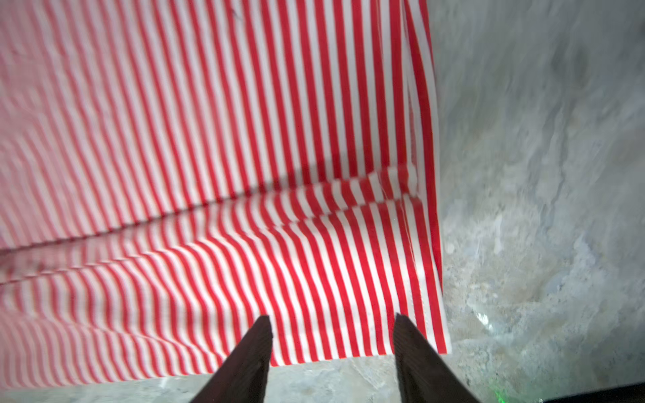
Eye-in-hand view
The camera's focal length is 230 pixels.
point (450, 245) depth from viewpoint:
143 mm
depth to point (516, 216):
138 mm
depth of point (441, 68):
121 mm
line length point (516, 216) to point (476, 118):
63 mm
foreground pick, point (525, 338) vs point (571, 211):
point (571, 211)
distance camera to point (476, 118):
126 mm
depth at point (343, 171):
134 mm
